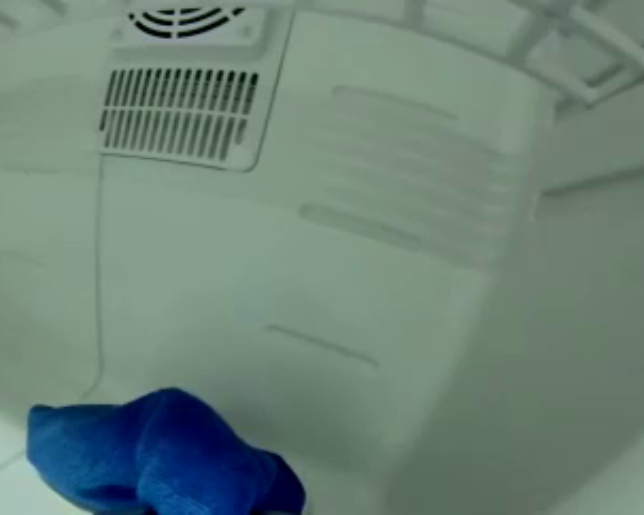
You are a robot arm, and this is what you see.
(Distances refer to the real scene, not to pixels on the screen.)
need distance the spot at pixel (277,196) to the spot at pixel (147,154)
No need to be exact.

3 inches.

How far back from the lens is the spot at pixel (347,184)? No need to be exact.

6 inches.

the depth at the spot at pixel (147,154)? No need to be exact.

6 inches.

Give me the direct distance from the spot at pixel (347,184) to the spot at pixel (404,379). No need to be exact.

4 inches.

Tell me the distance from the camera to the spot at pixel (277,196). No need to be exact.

6 inches.

